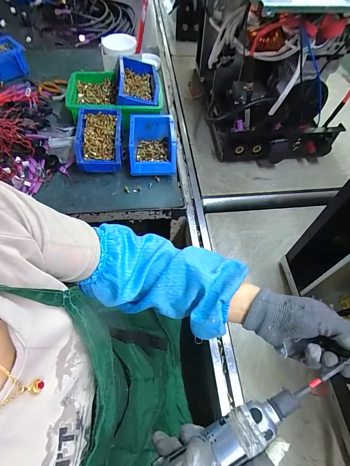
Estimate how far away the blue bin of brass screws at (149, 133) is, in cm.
62.3
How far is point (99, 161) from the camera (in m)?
0.590
